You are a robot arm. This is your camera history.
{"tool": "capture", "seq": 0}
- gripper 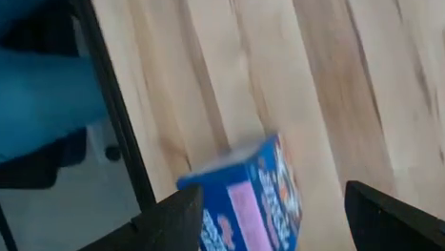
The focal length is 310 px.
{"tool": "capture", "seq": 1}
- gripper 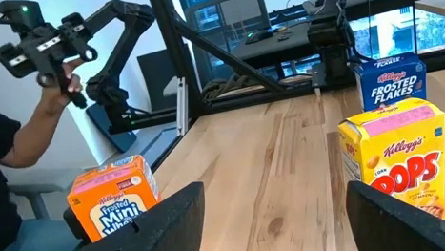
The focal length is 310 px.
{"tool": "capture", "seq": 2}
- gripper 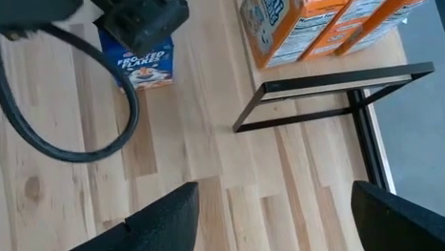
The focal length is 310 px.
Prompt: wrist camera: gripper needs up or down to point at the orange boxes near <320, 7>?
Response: Up

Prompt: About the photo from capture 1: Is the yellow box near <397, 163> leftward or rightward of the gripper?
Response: Right

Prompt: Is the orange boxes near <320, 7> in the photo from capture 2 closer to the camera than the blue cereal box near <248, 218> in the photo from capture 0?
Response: No

